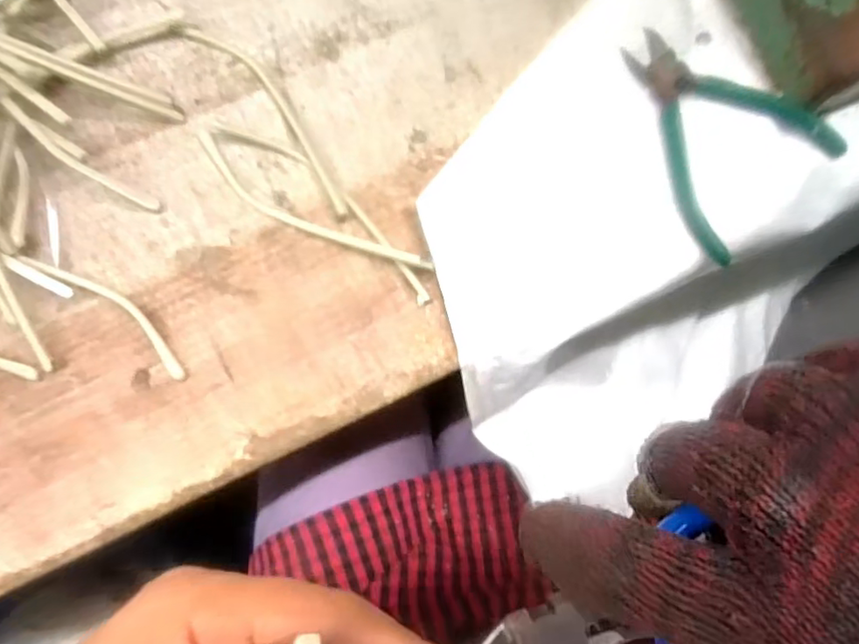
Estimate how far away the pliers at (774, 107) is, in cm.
31.9
